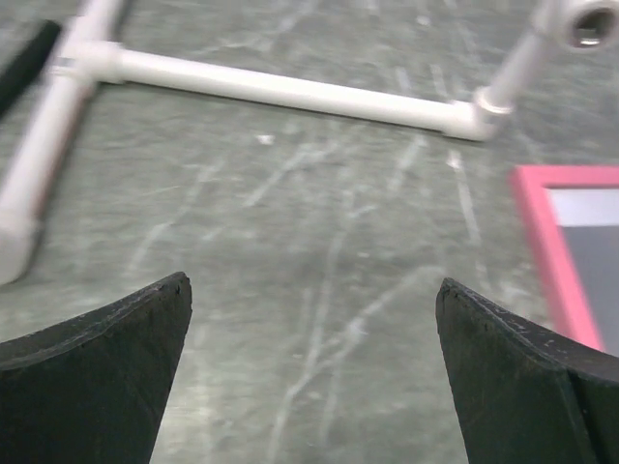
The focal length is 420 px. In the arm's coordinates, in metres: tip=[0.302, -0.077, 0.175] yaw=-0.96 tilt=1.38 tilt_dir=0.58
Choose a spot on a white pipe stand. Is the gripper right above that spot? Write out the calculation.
White pipe stand: at (577, 26)
Going straight down, the gripper lands at: (282, 368)
Error right in the picture ≈ 0.165 m
Error up in the picture ≈ 0.186 m
Picture right, in the arm's axes = (cos(yaw), sin(yaw)) = (cos(-0.96), sin(-0.96)) = (0.574, -0.819)
Picture up, in the arm's axes = (-sin(yaw), cos(yaw)) = (0.819, 0.574)
Move = error right × picture right + error up × picture up = 0.165 × (0.574, -0.819) + 0.186 × (0.819, 0.574) = (0.247, -0.028) m
New position = tip + move = (0.302, -0.077) + (0.247, -0.028) = (0.549, -0.105) m
Length of the move = √(0.247² + (-0.028)²) = 0.249 m
Lined up (within 0.02 m)? 0.249 ≥ 0.02, so no
